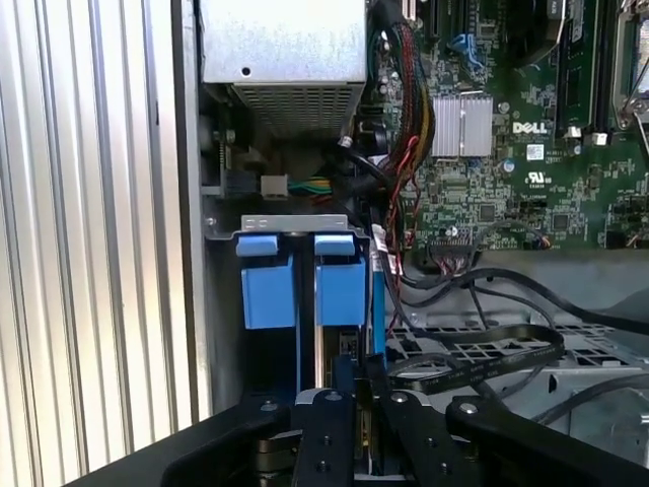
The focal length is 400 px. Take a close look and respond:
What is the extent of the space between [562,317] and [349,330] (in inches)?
9.08

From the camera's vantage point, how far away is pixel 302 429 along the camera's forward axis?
92 millimetres

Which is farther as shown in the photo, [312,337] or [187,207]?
[312,337]

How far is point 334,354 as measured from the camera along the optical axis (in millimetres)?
179

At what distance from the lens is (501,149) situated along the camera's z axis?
29.7 cm

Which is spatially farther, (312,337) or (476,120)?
(476,120)

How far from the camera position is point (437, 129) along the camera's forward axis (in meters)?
0.293

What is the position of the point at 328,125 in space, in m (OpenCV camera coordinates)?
(0.003, -0.071, 0.232)

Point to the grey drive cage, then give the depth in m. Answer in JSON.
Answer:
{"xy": [294, 221], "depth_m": 0.167}

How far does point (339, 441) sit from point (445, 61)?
28.5 cm

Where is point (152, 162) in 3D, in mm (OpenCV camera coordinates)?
(-134, -68, 313)

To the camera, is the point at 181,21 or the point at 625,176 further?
the point at 625,176

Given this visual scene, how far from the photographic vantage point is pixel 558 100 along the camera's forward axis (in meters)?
0.296

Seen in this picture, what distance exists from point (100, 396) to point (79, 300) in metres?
0.081

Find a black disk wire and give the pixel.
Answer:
(479, 372)

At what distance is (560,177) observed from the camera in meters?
0.306

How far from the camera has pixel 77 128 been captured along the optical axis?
0.308 metres

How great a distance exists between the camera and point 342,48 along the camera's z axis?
151mm

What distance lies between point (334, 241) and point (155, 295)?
0.216 metres
